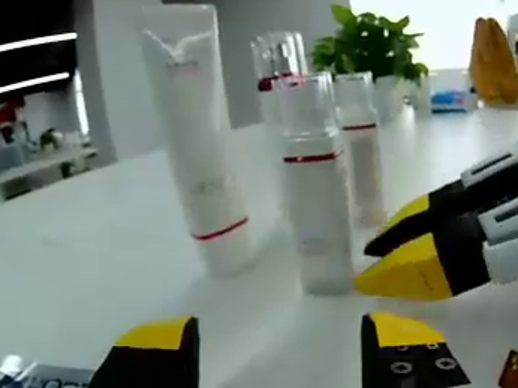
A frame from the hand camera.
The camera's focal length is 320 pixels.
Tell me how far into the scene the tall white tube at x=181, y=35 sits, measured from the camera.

approximately 18.4 cm

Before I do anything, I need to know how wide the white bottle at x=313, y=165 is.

approximately 3.2 cm

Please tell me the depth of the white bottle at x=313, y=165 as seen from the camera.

approximately 15.9 cm

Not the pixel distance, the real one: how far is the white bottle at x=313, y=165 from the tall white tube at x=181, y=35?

approximately 11.8 cm

